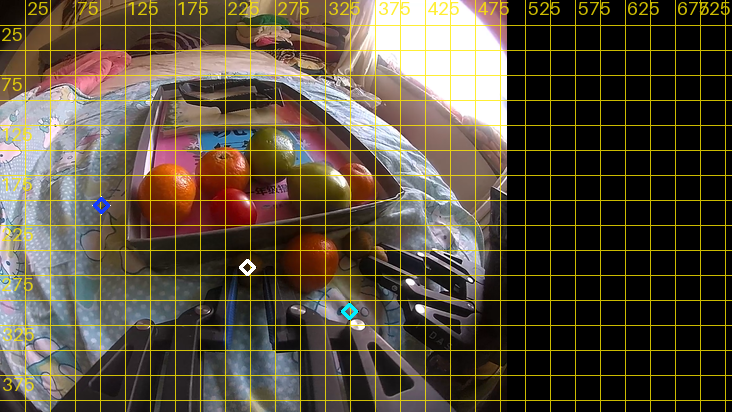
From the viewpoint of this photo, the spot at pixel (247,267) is 0.117 meters away.
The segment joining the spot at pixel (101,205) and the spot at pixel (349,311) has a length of 0.217 meters.
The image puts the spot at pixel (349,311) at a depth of 0.117 meters.
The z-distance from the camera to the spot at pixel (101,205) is 0.133 meters.
